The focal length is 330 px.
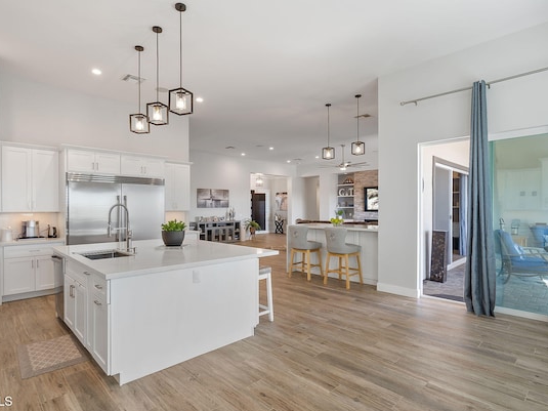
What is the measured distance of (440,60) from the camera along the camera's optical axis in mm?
4235

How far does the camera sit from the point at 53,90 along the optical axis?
5009 millimetres

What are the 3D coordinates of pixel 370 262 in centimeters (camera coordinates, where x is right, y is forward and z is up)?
(157, 538, -94)

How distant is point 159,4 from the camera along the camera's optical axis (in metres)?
3.03

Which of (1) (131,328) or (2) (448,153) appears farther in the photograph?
(2) (448,153)

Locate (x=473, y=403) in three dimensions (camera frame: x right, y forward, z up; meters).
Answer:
(1.31, 2.18, -1.30)

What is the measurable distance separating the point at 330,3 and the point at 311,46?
0.83m

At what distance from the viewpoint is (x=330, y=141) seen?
954cm

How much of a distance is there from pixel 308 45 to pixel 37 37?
10.1 ft

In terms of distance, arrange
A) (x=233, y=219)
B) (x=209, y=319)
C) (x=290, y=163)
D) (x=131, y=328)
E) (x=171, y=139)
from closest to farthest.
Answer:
(x=131, y=328)
(x=209, y=319)
(x=171, y=139)
(x=233, y=219)
(x=290, y=163)

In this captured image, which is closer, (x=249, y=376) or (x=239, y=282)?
(x=249, y=376)

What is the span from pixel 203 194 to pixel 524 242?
8.68m

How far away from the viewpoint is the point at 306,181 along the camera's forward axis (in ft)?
50.1

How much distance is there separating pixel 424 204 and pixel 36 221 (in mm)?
6175

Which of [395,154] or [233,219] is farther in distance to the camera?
[233,219]

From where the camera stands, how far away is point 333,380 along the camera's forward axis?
243 cm

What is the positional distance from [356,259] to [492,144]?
2.61 metres

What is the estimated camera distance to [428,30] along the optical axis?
3571mm

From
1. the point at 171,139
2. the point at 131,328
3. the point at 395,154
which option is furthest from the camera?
the point at 171,139

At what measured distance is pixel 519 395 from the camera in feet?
7.48

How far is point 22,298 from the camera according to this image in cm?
444

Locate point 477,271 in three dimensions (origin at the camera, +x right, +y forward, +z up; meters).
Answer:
(2.40, 3.90, -0.77)

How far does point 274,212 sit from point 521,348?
12985 mm
